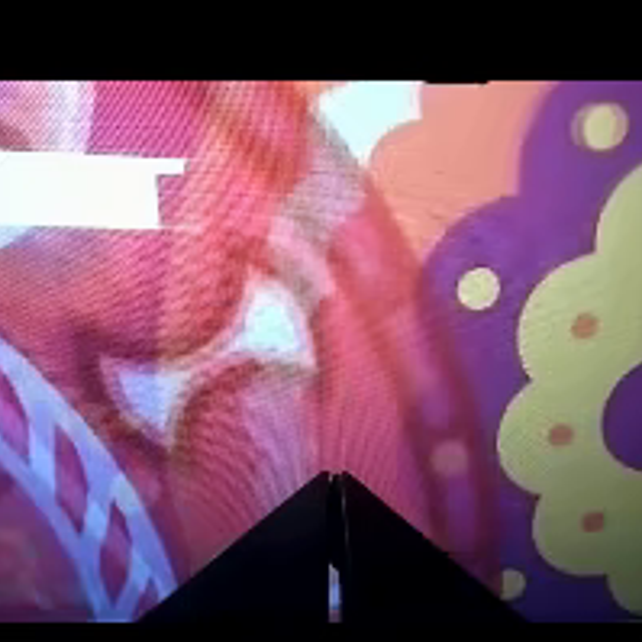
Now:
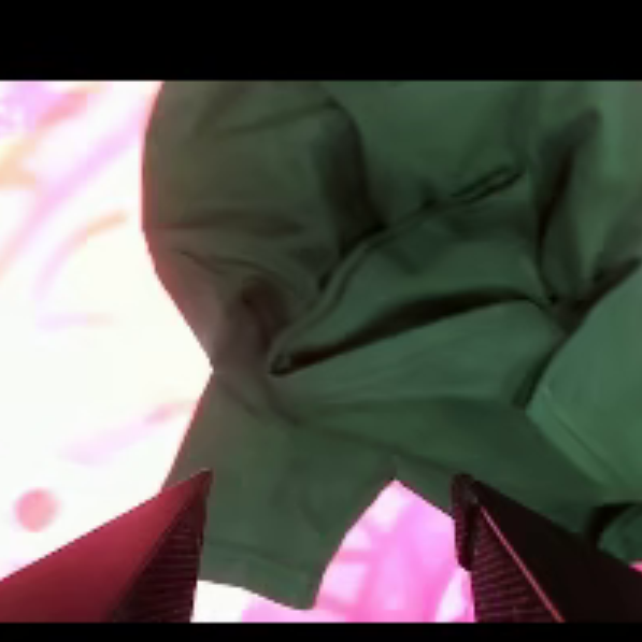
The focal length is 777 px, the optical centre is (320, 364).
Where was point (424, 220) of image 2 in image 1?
out of view
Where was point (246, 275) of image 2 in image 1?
out of view
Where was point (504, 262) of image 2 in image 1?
out of view
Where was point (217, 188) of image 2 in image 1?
out of view
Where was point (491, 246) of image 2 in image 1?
out of view
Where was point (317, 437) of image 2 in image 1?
out of view
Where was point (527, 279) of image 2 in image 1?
out of view
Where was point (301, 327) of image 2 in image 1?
out of view
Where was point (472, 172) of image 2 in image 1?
out of view
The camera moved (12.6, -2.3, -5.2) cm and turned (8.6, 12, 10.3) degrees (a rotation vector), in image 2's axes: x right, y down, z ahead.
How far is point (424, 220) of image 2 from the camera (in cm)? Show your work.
Same point in image 1: out of view, so can't triangulate
Depth ≈ 38.7 cm
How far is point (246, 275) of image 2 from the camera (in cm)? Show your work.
Same point in image 1: out of view, so can't triangulate
Depth ≈ 36.3 cm
